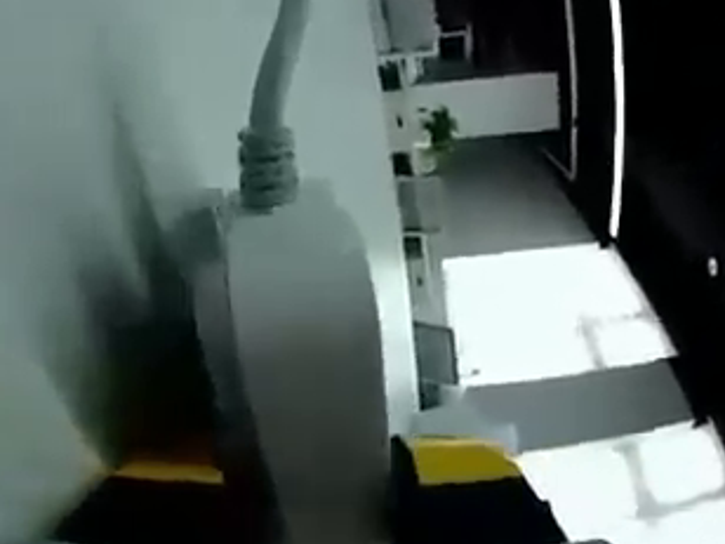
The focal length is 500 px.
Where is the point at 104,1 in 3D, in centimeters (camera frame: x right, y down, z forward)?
(-5.3, -5.5, 8.1)

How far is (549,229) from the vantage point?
198.43 inches

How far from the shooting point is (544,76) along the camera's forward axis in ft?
16.92

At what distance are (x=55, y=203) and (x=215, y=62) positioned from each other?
0.09 meters

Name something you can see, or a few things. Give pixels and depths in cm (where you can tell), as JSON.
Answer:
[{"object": "open floor", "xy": [559, 328], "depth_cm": 380.5}, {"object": "power strip", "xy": [304, 349]}]

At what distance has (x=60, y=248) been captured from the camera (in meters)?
0.07

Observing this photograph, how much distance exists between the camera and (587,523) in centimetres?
237.4

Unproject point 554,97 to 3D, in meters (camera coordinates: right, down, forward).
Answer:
(2.316, -1.974, 5.291)

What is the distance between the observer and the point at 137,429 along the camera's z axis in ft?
0.30

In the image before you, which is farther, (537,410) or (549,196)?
(549,196)

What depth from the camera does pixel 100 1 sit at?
8.0 centimetres

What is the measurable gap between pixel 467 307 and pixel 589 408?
1.50 meters

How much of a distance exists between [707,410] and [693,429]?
0.16 m

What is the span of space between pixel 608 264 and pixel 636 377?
5.000 feet

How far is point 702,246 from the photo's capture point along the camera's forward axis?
9.470 ft

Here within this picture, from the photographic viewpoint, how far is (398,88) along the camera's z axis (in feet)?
9.46

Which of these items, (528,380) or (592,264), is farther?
(592,264)

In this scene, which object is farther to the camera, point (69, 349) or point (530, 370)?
point (530, 370)
